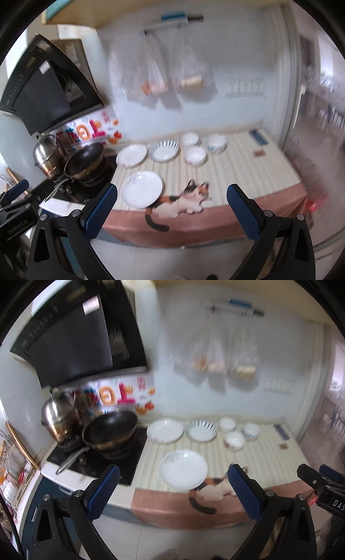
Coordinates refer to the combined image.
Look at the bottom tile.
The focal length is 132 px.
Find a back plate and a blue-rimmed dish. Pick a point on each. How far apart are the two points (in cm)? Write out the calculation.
Back plate: at (165, 430), depth ~ 79.3 cm
Blue-rimmed dish: at (202, 430), depth ~ 77.8 cm
Offset across the image ~ 21.9 cm
Depth offset = 79.3 - 77.8 = 1.5 cm
Total distance = sqrt(offset across the image**2 + depth offset**2) = sqrt(21.9**2 + 1.5**2) = 22.0 cm
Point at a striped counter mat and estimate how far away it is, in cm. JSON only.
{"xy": [258, 459], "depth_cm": 58.4}
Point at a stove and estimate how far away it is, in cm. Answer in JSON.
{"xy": [129, 452], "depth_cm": 63.4}
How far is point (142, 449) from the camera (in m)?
0.679
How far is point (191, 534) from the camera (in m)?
0.866
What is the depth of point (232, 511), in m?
0.408
